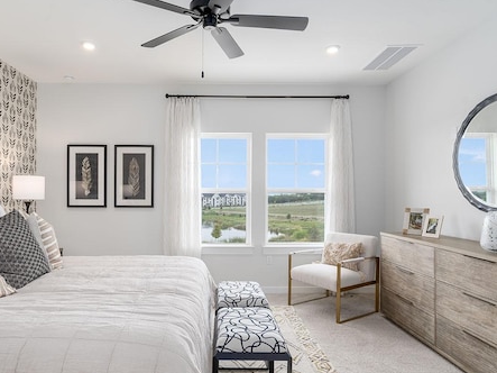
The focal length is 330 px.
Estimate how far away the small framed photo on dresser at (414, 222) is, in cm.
347.3
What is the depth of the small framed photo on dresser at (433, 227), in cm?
320.9
